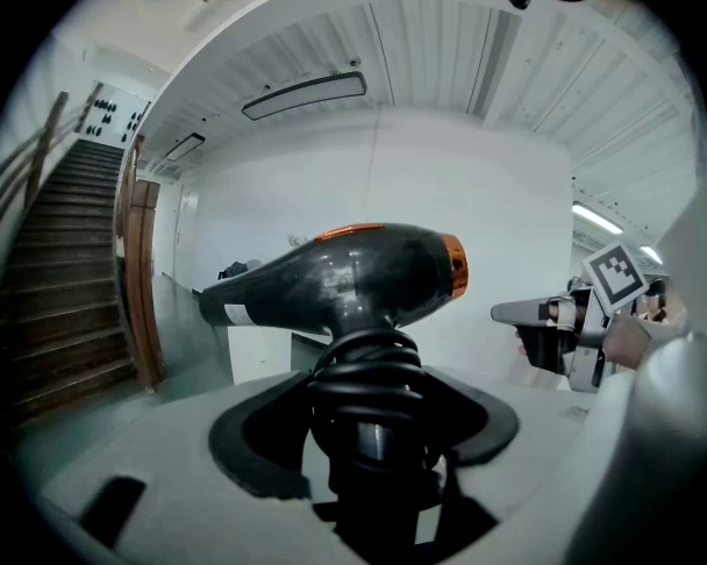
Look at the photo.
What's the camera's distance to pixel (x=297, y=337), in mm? 1818 mm
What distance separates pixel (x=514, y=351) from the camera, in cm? 114.7 cm
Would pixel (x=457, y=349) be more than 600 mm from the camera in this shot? yes
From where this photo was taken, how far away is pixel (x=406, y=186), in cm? 135.9 cm
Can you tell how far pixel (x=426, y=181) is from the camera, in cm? 130.3 cm
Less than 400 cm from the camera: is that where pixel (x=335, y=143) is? yes
